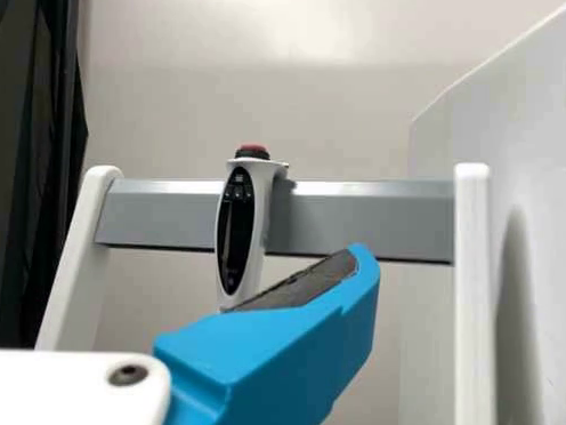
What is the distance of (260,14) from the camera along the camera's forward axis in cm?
105.4

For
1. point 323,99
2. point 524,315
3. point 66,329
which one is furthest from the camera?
point 323,99

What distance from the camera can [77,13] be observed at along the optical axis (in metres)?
1.162

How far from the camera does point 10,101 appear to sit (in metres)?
1.009

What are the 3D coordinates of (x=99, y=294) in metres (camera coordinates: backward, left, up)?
(-0.371, 0.134, -0.060)

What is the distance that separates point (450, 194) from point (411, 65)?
0.740m

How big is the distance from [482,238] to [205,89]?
2.930ft

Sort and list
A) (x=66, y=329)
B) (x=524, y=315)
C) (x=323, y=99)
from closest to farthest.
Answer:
(x=524, y=315)
(x=66, y=329)
(x=323, y=99)

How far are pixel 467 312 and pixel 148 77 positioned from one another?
1.008 metres

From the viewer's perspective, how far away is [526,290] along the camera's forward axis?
28.9cm

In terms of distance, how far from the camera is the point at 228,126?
1062 mm

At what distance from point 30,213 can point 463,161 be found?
963 mm

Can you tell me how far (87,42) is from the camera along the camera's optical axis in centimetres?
117.4

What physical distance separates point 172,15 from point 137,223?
88.7 cm

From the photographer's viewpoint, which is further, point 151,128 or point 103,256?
point 151,128

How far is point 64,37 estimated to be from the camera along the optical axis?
113.6 centimetres

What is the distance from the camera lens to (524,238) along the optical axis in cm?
29.5

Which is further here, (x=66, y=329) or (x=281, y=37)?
(x=281, y=37)

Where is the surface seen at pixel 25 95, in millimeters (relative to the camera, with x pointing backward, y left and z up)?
(-1045, 535, 244)

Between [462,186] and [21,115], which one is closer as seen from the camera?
[462,186]

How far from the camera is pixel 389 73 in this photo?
97.6 cm

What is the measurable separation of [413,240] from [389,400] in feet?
2.306

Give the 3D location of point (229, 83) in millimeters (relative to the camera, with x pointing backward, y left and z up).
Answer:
(-1064, 114, 278)
